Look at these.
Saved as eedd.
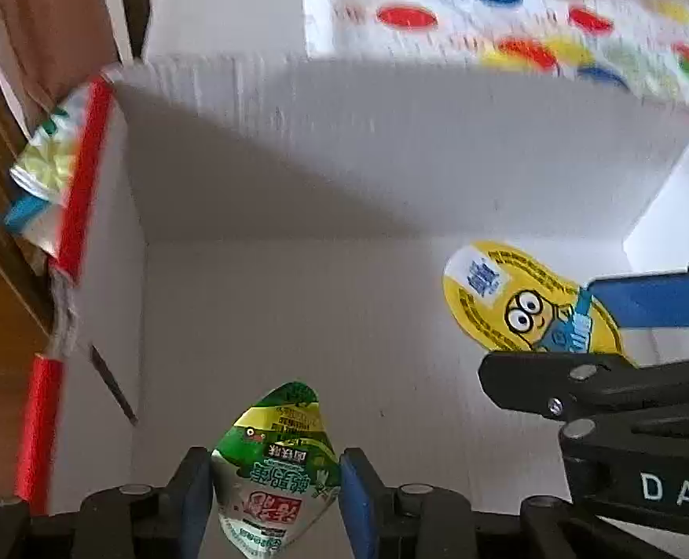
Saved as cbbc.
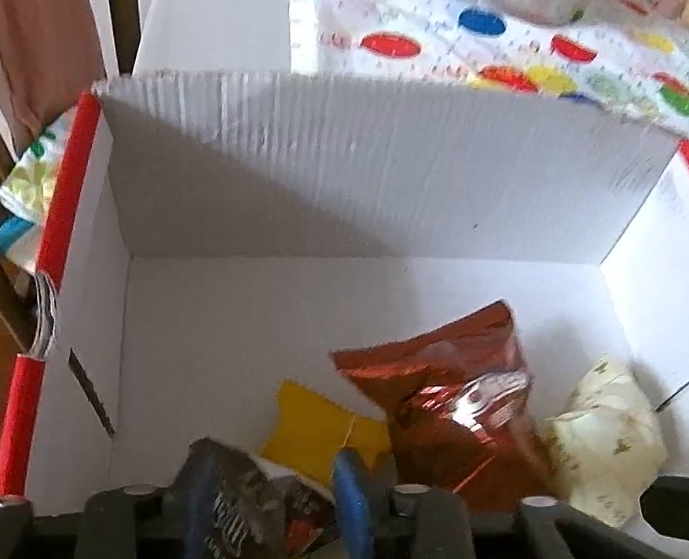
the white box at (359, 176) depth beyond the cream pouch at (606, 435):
5.6 cm
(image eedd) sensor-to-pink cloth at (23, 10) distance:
49.2 cm
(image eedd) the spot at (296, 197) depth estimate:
26.6 cm
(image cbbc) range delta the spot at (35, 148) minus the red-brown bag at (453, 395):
37.7 cm
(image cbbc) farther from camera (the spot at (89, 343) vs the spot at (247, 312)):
the spot at (247, 312)
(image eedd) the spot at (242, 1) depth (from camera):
41.2 cm
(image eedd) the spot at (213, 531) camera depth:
21.0 cm
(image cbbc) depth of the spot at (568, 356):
28.4 cm
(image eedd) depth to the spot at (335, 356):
26.0 cm
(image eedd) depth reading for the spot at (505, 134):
24.6 cm
